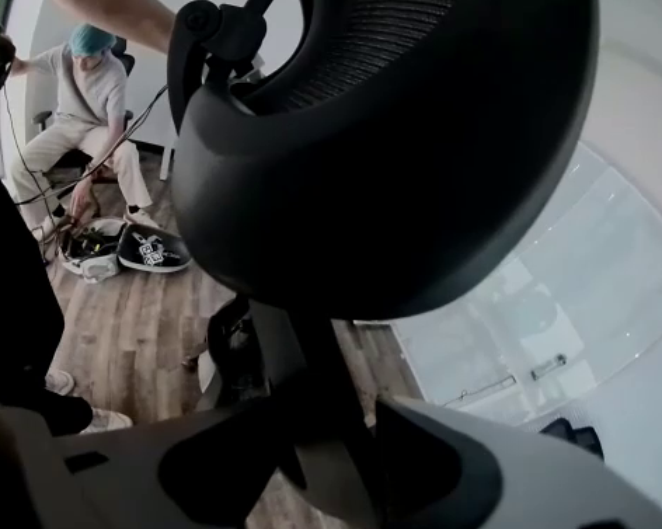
(1) The spot at pixel [393, 324] vs the spot at pixel [528, 376], which is nearer the lens? Use a full sentence.
Solution: The nearer to the camera, of the spot at pixel [393, 324] and the spot at pixel [528, 376], is the spot at pixel [528, 376].
(2) The spot at pixel [509, 295] vs the spot at pixel [436, 359], which is nearer the lens? Use a full sentence.
Solution: The nearer to the camera, of the spot at pixel [509, 295] and the spot at pixel [436, 359], is the spot at pixel [509, 295].
(3) The spot at pixel [425, 380] vs the spot at pixel [157, 216], which is nearer the lens? Use a full sentence.
Solution: The nearer to the camera, of the spot at pixel [425, 380] and the spot at pixel [157, 216], is the spot at pixel [157, 216].
(4) What distance separates the spot at pixel [157, 216] from the spot at pixel [436, 359]? Answer in centimetres. Round it. Use a full sentence.
Solution: The spot at pixel [157, 216] and the spot at pixel [436, 359] sit about 258cm from each other.
(5) Depth to the spot at pixel [192, 279], please. Answer in centimetres. Round it. Use a full sentence.
Solution: The camera's distance to the spot at pixel [192, 279] comes out to 124cm.
(6) How far from the spot at pixel [192, 279] is the spot at pixel [425, 380]? Answer in centimetres. Round it. Use a full sentence.
Solution: The spot at pixel [192, 279] lies at a distance from the spot at pixel [425, 380] of about 203cm.
